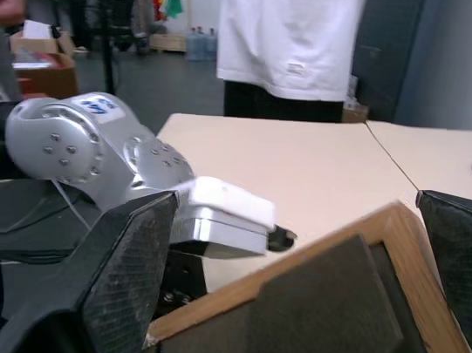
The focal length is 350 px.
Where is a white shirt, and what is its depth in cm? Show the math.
Location: (297, 28)
Endpoints: (219, 24), (355, 35)
Size in pixels = √((355 - 219)² + (35 - 24)²) = 136 px
Actual size ≈ 32.8 cm
Depth = focal length × actual size / size in pixels = 350 × 32.8 / 136 = 84.4 cm
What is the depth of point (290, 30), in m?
0.795
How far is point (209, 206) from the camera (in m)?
0.157
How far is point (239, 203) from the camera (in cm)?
16.8
